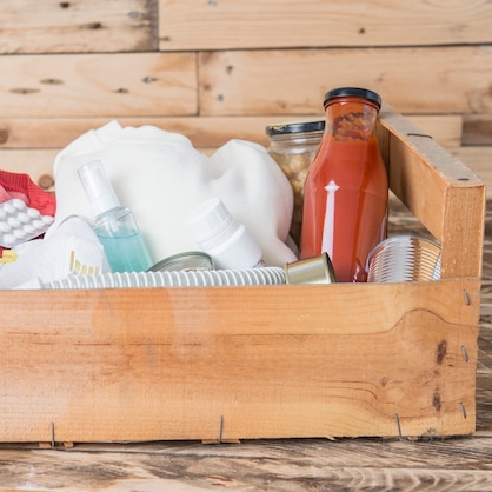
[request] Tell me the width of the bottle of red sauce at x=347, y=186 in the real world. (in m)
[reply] roughly 0.068m
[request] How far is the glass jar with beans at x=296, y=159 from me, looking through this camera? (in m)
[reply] roughly 1.362m
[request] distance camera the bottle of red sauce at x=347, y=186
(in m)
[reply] roughly 1.224m
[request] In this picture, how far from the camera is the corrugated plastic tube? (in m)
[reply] roughly 1.138m
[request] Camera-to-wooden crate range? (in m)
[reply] roughly 1.112m
